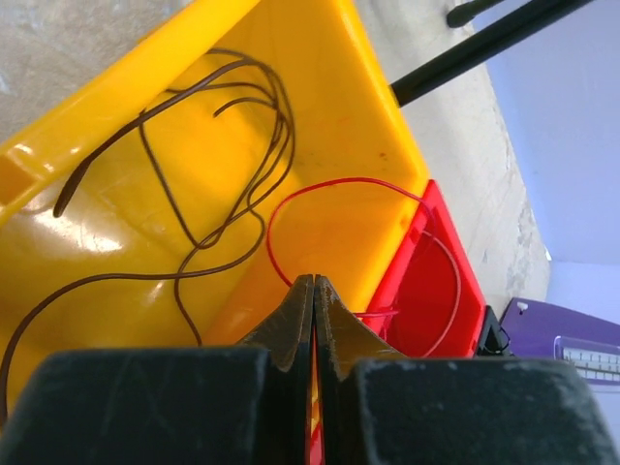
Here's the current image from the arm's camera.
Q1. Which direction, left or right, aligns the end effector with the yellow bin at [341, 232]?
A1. right

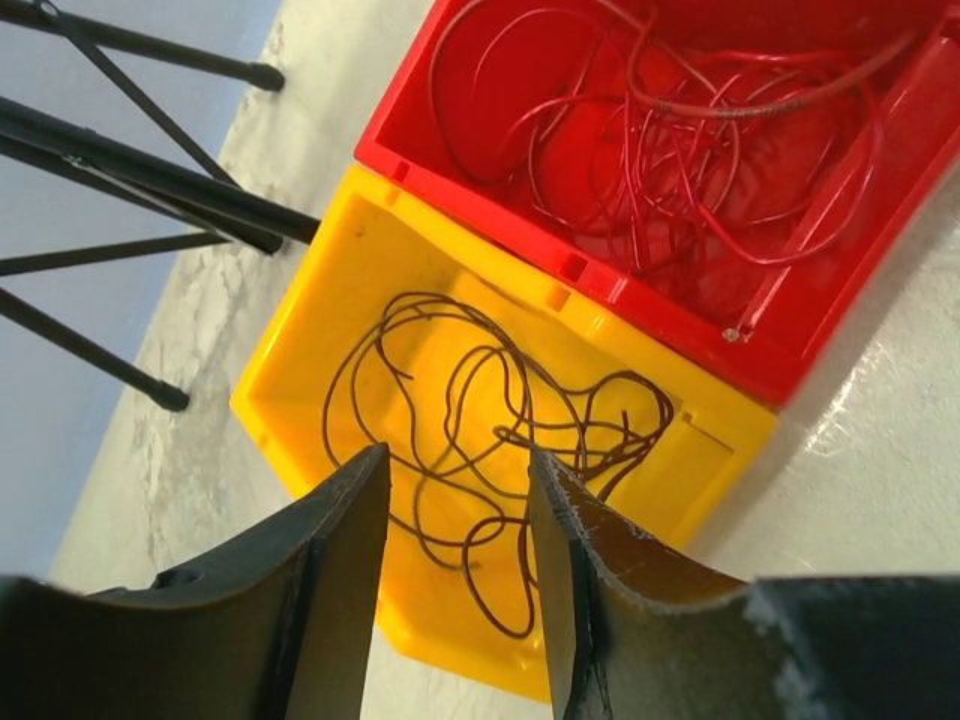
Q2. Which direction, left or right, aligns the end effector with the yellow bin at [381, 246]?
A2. left

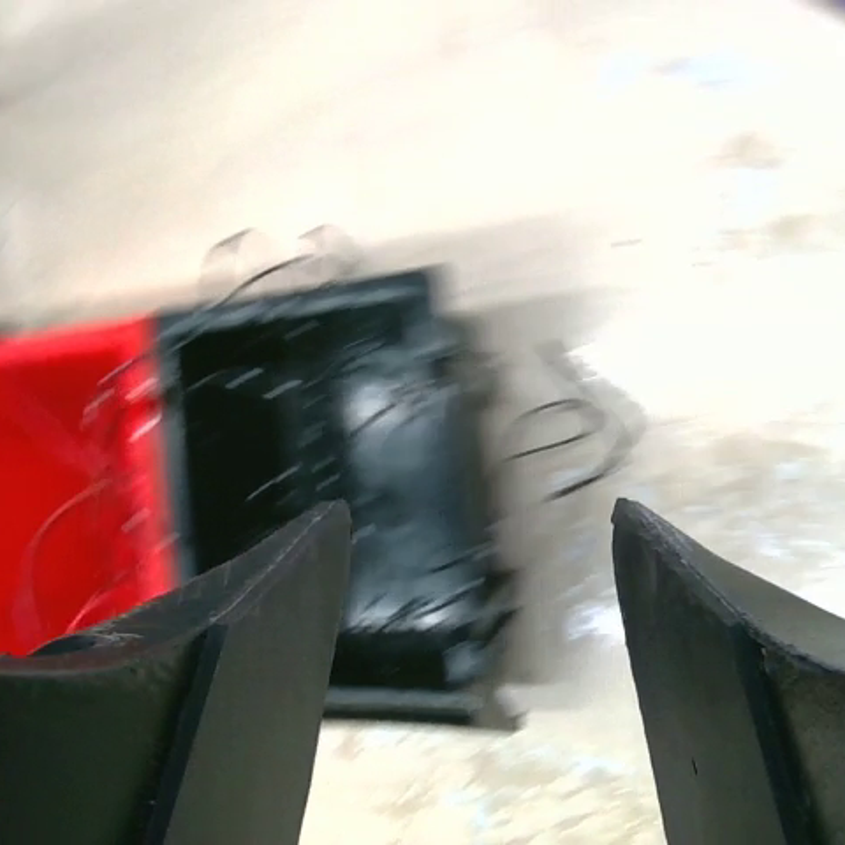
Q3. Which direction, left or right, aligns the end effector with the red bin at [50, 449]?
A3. left

